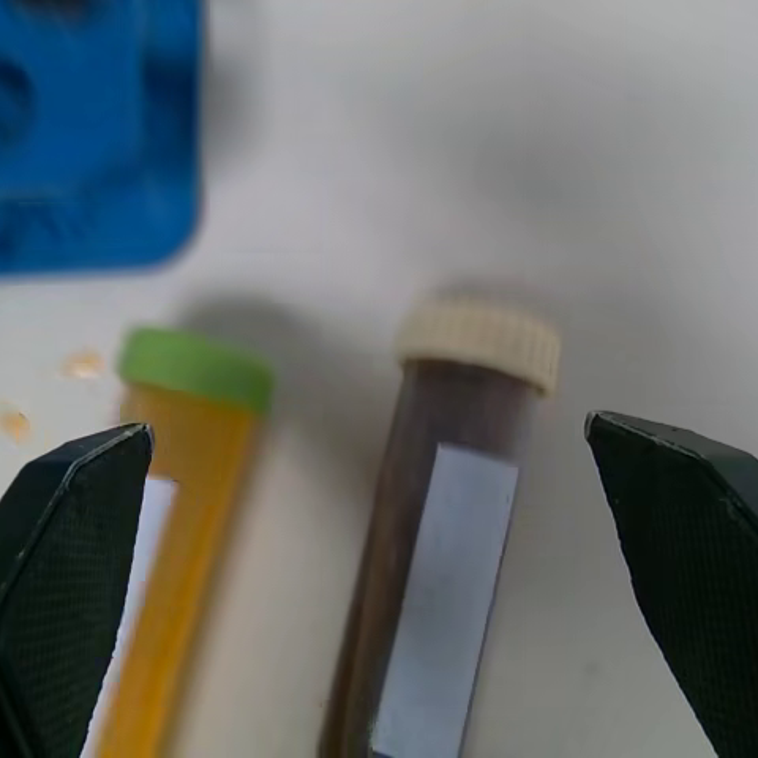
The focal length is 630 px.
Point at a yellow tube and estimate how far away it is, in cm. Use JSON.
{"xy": [168, 553], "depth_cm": 11.9}
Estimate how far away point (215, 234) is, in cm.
15.3
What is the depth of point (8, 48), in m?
0.119
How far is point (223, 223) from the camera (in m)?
0.154
